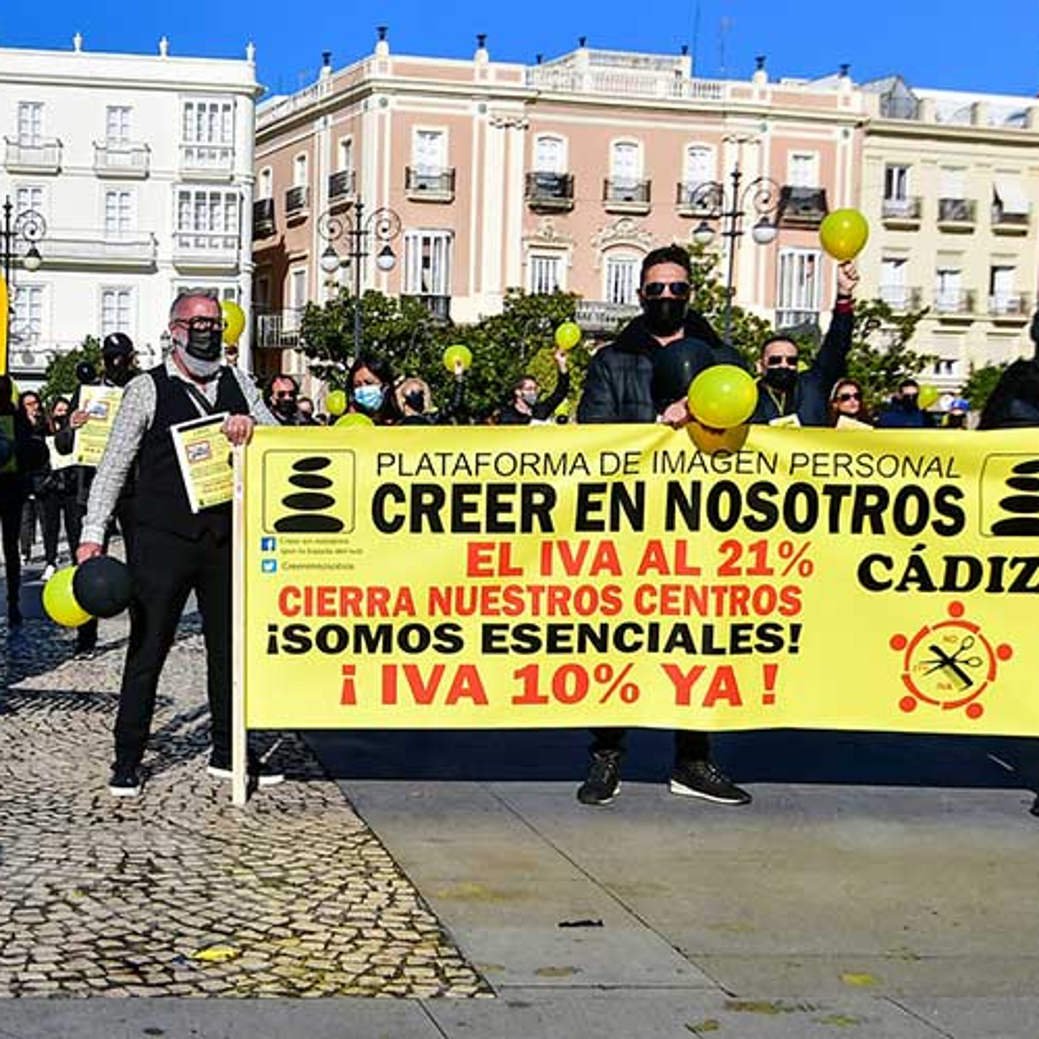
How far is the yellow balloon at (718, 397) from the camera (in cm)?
609.0
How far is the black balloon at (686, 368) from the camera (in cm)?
658.6
